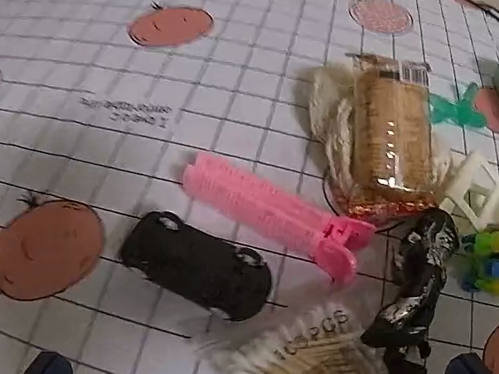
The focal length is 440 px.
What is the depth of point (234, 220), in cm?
24.5
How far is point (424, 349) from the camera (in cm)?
21.0
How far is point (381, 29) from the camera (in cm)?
36.0
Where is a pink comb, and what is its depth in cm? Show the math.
Position in the image: (244, 196)
Endpoints: (183, 175), (353, 252)
Size in pixels = sqrt((353 - 183)^2 + (252 - 175)^2) = 187 px
Actual size: about 9.9 cm
Depth = focal length * actual size / size in pixels = 440 * 9.9 / 187 = 23.3 cm
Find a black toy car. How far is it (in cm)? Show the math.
Position in the image: (224, 276)
Endpoints: (132, 230), (266, 297)
Size in pixels = sqrt((266 - 132)^2 + (297 - 230)^2) = 150 px
Actual size: about 7.3 cm
Depth = focal length * actual size / size in pixels = 440 * 7.3 / 150 = 21.4 cm
